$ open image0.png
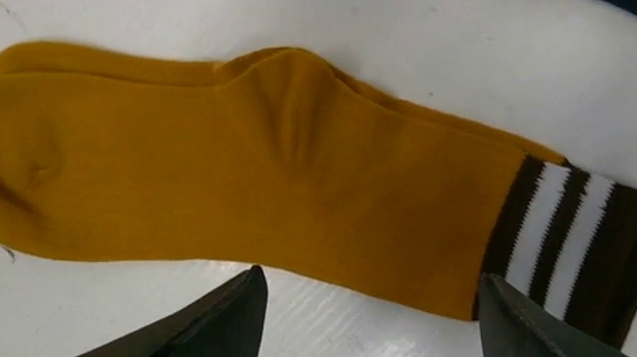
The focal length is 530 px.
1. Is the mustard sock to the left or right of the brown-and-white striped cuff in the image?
Left
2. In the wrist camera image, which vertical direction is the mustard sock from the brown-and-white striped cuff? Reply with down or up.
Up
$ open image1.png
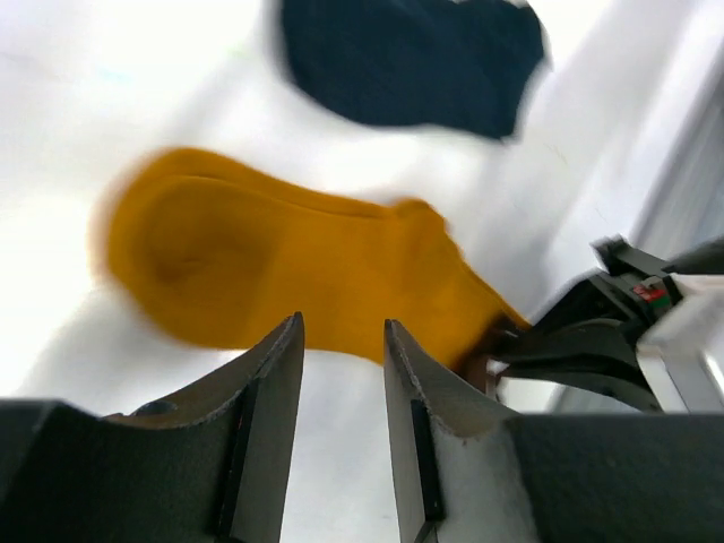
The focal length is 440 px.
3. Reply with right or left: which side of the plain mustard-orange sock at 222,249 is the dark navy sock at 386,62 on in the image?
Right
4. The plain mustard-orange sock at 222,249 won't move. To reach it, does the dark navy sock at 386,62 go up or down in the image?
Down
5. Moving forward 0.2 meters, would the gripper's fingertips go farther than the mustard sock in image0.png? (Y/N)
Y
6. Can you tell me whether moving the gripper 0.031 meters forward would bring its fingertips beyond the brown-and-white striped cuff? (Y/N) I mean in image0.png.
N
